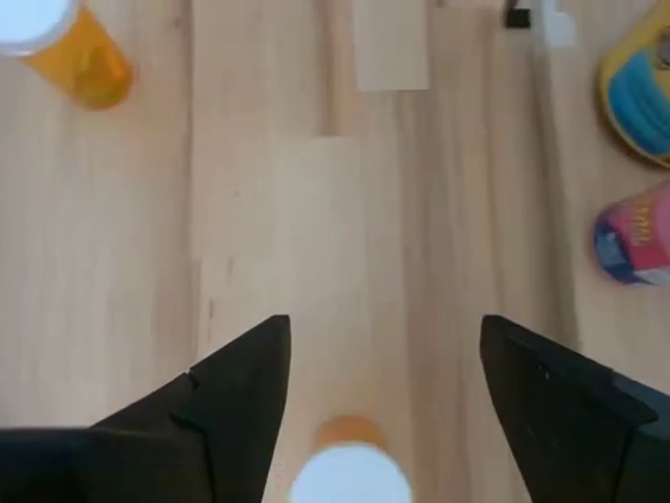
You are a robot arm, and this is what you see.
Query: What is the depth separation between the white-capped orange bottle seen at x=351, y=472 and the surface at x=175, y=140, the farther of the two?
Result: 9.5 centimeters.
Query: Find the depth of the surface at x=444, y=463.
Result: 22.3 centimeters.
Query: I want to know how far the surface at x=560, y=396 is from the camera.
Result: 7.3 centimeters.
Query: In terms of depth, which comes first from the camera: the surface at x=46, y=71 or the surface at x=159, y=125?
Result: The surface at x=46, y=71.
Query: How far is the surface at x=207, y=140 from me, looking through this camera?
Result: 25.4 centimeters.
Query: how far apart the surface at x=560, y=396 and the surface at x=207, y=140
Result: 22.8 centimeters.
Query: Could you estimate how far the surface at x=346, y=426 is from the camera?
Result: 22.5 centimeters.
